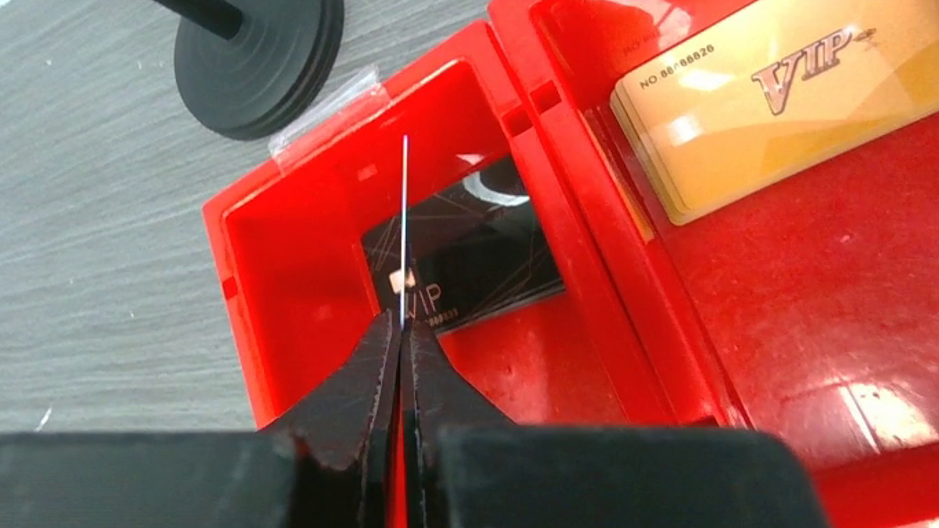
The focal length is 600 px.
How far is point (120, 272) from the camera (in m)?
0.37
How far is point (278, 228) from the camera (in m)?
0.22
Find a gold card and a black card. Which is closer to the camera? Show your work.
Gold card: at (800, 83), depth ≈ 18.4 cm
Black card: at (464, 263), depth ≈ 24.3 cm
Comparison: 18.4 < 24.3
Answer: gold card
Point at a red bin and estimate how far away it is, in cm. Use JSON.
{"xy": [293, 208], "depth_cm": 21.9}
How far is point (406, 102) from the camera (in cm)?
18.2
